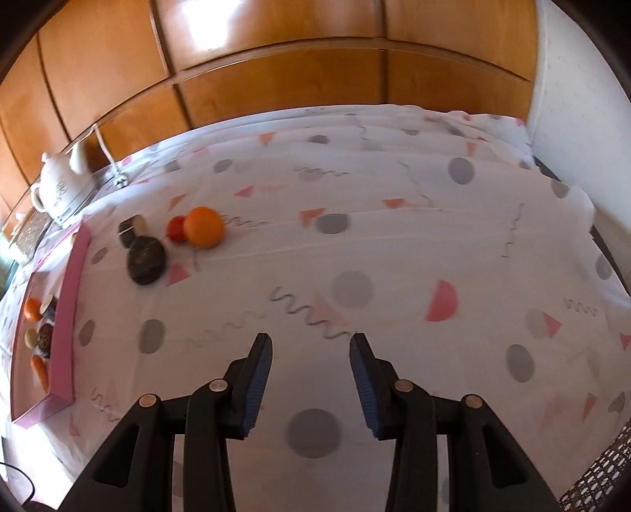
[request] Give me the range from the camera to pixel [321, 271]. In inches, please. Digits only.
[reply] 7.4
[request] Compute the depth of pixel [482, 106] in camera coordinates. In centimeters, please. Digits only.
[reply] 31.9
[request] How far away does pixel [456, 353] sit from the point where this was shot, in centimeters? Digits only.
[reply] 13.4
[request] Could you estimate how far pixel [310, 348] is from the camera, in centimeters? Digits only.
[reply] 15.2
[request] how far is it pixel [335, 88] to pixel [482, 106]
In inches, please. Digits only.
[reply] 12.6
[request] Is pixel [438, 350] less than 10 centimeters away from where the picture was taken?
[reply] No.
